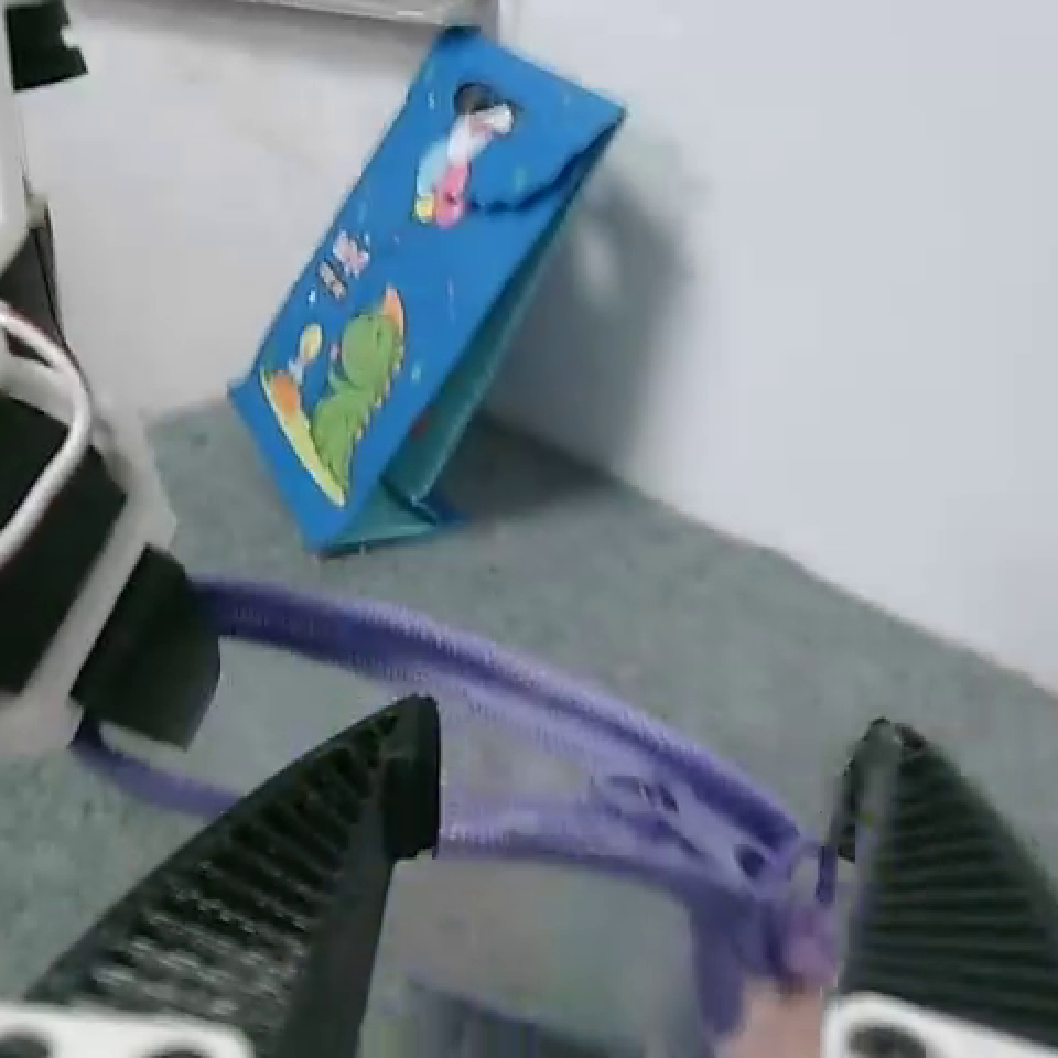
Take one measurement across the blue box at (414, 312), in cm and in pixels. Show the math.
Physical size ~ 26.7 cm
Edge pixels: (302, 531), (540, 69)
Size in pixels = sqrt((540 - 302)**2 + (531 - 69)**2) = 520 px
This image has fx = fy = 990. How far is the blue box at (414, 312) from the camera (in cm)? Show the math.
Distance = focal length * physical size / size in pixels = 990 * 26.7 / 520 = 50.8 cm
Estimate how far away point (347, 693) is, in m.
0.439
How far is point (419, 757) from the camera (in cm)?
11.5
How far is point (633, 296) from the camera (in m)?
0.551
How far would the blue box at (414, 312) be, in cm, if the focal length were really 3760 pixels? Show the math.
Distance = focal length * physical size / size in pixels = 3760 * 26.7 / 520 = 193.1 cm
